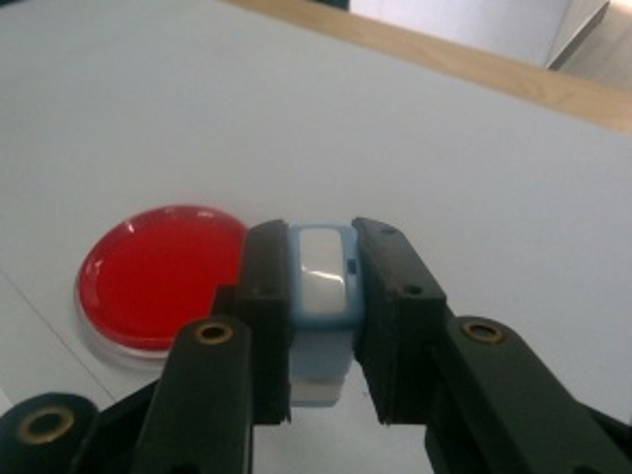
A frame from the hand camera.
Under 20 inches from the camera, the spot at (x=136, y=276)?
yes
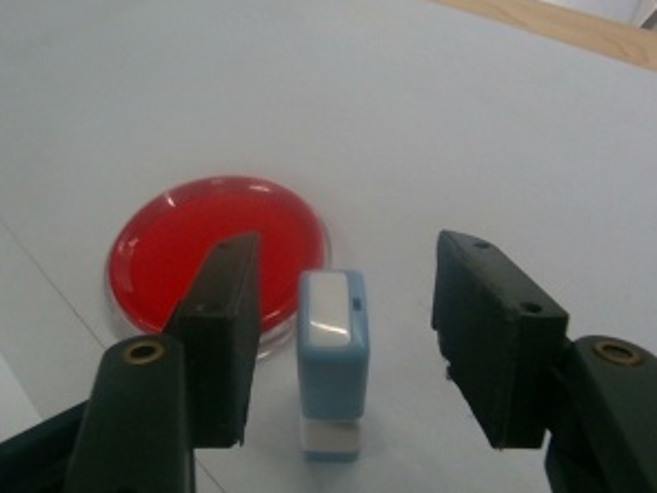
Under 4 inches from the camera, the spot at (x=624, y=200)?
no
